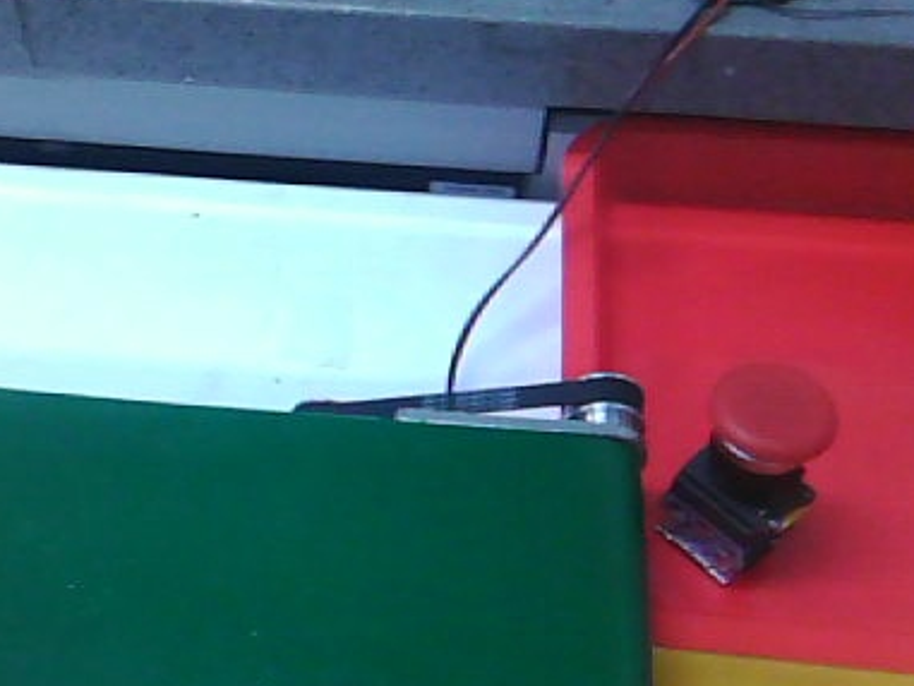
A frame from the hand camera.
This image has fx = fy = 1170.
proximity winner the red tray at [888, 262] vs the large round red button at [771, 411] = large round red button
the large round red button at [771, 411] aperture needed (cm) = 3.7
